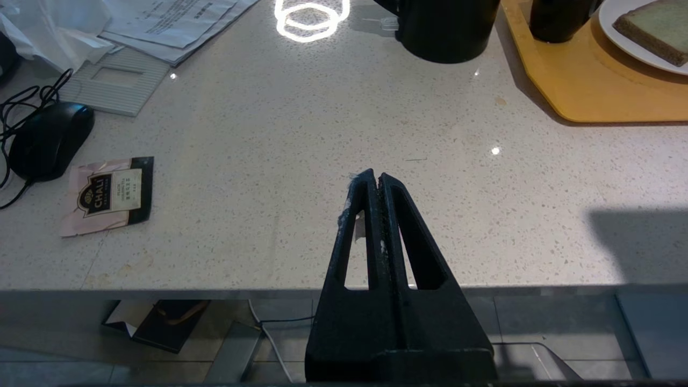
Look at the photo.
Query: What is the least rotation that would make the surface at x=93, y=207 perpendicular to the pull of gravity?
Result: 10°
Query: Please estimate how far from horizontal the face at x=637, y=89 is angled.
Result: 0°
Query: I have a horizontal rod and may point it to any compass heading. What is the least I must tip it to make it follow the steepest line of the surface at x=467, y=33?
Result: 84°
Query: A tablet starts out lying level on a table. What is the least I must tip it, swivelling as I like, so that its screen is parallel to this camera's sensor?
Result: 32°
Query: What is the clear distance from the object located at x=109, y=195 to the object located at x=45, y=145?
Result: 0.9 cm
